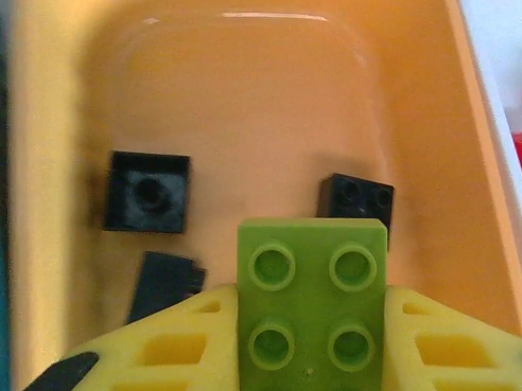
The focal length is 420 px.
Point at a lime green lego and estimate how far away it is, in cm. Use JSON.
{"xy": [312, 274], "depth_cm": 8.4}
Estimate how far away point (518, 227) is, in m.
0.157
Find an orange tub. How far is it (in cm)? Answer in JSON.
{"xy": [279, 43], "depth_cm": 21.6}
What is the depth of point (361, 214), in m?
0.188
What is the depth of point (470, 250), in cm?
16.9
